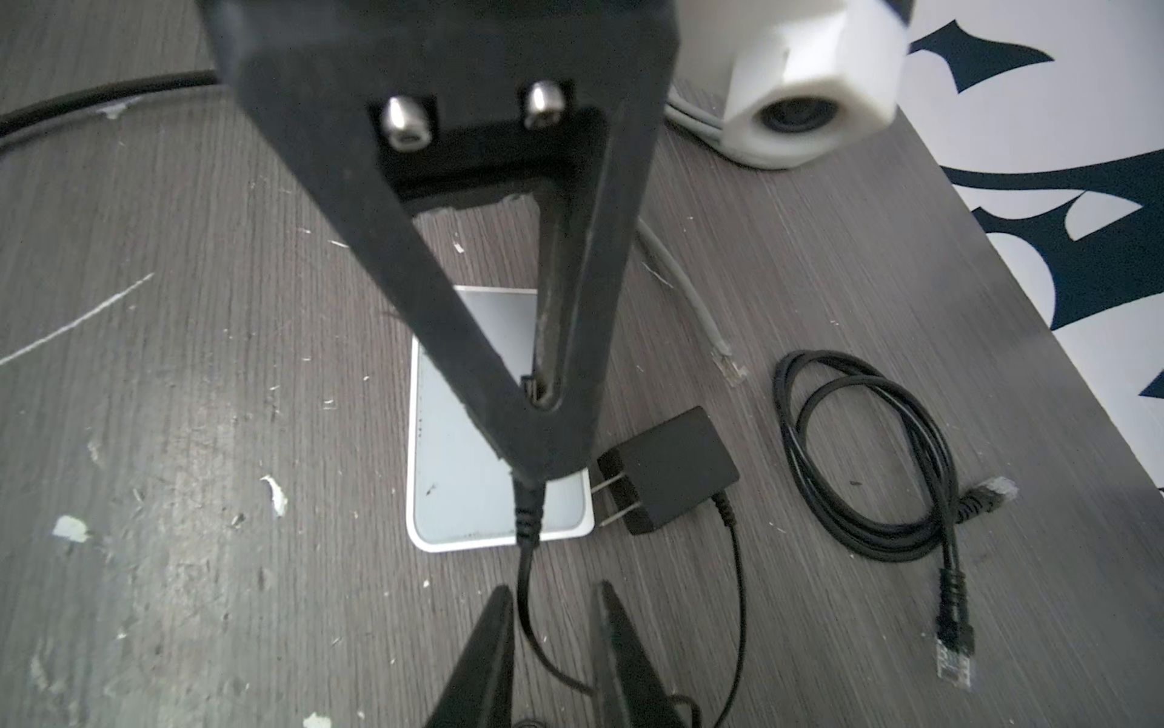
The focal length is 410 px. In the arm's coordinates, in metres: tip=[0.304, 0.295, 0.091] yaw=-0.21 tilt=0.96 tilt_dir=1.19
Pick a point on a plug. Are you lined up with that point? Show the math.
Plug: pixel (673, 466)
Going straight down, the gripper lands at: (506, 597)
Gap right in the picture: about 0.065 m
Gap up in the picture: about 0.046 m
Picture right, in the arm's axes = (cos(yaw), sin(yaw)) = (cos(-0.21), sin(-0.21)) = (0.978, -0.208)
Picture up, in the arm's axes = (-sin(yaw), cos(yaw)) = (0.208, 0.978)
Move = gap right * picture right + gap up * picture up = 0.065 * (0.978, -0.208) + 0.046 * (0.208, 0.978) = (0.073, 0.031) m
Target = tip + move = (0.304, 0.295) + (0.073, 0.031) = (0.377, 0.326) m
Distance to move = sqrt(0.073^2 + 0.031^2) = 0.079 m
Lined up (within 0.02 m)? 0.079 >= 0.02, so no
